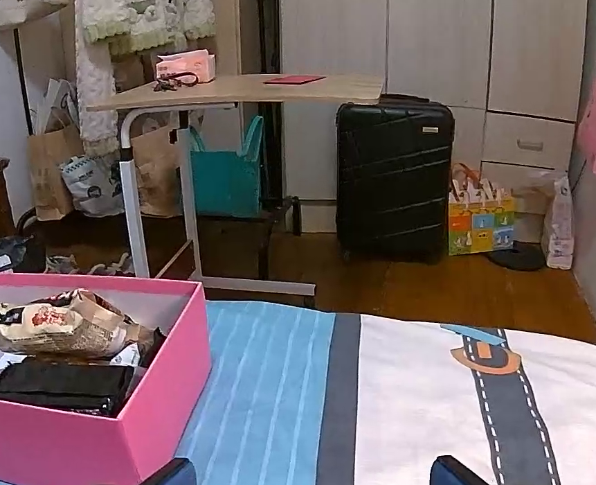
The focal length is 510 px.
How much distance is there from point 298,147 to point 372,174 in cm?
32.8

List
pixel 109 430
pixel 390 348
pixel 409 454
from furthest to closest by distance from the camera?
pixel 390 348 > pixel 409 454 > pixel 109 430

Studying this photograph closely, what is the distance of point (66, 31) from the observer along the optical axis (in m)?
1.876

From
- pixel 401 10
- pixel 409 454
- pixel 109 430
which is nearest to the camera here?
pixel 109 430

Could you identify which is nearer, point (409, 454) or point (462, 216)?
point (409, 454)

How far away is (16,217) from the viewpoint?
1.800 metres

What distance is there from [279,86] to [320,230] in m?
0.919

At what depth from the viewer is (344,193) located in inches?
64.55

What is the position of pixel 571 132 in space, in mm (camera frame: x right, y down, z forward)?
(965, -439, 1651)

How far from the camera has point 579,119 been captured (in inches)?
63.85

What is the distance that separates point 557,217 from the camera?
163.8cm

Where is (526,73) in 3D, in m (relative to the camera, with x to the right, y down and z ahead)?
(0.767, -0.618, 1.596)

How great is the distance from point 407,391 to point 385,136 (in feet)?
3.776

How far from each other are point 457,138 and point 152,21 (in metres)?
1.070

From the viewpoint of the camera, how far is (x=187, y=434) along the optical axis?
0.450m

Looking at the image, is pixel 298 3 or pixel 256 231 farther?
pixel 256 231

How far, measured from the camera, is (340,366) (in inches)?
21.16

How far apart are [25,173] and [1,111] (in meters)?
0.276

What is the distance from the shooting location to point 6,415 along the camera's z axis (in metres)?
0.340

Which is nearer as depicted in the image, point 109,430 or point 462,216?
point 109,430

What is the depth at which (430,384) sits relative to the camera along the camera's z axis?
0.505m

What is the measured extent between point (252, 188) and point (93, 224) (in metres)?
0.698

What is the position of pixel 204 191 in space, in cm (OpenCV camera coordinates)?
(-28.7, -16.3, 158.2)
